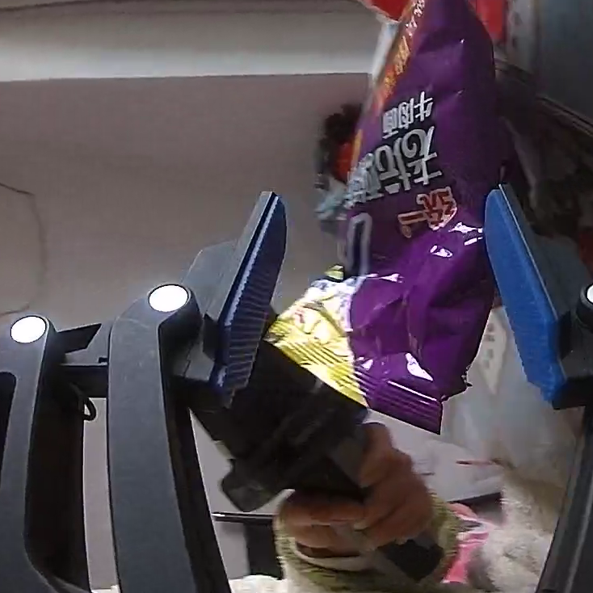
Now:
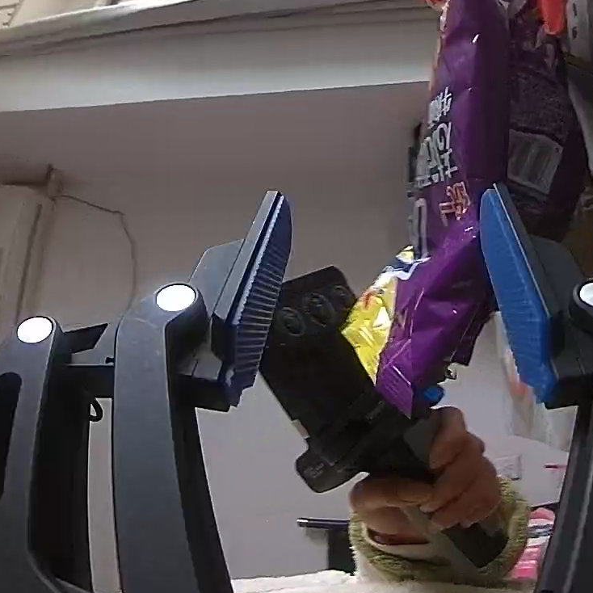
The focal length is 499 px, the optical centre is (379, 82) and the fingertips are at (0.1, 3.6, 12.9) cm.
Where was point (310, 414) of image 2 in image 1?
[234, 436]
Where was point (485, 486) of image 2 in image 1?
[418, 503]
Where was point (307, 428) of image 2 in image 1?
[230, 449]
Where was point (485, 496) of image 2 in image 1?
[418, 513]
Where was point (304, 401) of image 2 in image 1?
[228, 422]
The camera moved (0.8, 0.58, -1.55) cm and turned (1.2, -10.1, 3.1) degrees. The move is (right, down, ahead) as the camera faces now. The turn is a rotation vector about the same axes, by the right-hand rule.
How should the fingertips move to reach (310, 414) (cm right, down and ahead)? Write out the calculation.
Same point in image 1: (234, 436)
Lens distortion: too large to triangulate
Depth by eye ≈ 19.9 cm
Right of the camera ≈ -3.3 cm
Down from the camera ≈ 15.9 cm
Offset = (right, down, depth) − fingertips = (-3.3, 15.9, 19.9) − (0.1, 3.6, 12.9) = (-3.4, 12.3, 7.0) cm
Between the fingers? no
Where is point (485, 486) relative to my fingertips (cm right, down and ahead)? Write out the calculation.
Same point in image 1: (418, 503)
Lens distortion: too large to triangulate
Depth by eye ≈ 21.0 cm
Right of the camera ≈ 6.1 cm
Down from the camera ≈ 23.0 cm
Offset = (right, down, depth) − fingertips = (6.1, 23.0, 21.0) − (0.1, 3.6, 12.9) = (6.0, 19.4, 8.1) cm
Between the fingers? no
